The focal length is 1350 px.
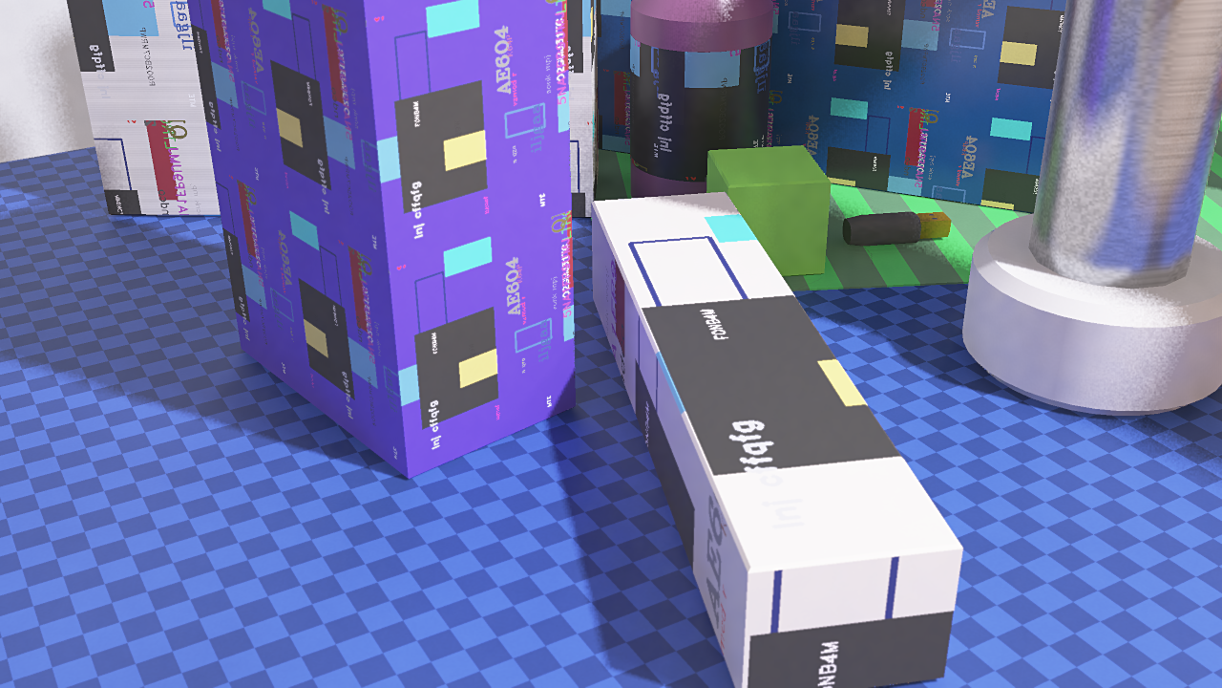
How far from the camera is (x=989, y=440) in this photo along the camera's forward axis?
14.93 inches

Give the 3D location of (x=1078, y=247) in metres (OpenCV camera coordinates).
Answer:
(0.134, -0.028, 0.386)

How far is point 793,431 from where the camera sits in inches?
12.39

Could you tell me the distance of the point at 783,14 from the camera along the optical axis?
0.526 m

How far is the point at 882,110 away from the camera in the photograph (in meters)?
0.527

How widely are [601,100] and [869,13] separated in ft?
0.401

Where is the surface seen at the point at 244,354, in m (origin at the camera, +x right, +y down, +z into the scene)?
(-0.116, 0.003, 0.427)

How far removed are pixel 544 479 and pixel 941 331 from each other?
151 millimetres

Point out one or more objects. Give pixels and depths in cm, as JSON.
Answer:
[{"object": "box", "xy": [769, 457], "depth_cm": 30.5}]

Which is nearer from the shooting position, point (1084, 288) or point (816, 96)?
point (1084, 288)

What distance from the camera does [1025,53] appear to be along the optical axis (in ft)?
1.625

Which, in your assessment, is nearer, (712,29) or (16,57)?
(712,29)

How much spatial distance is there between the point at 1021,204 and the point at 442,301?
0.269m

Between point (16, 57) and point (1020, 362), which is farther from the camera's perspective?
point (16, 57)

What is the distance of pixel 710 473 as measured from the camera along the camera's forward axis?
299 mm

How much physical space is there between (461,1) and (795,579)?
15.5cm

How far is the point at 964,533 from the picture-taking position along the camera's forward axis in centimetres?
34.1

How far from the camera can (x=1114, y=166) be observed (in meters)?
0.370
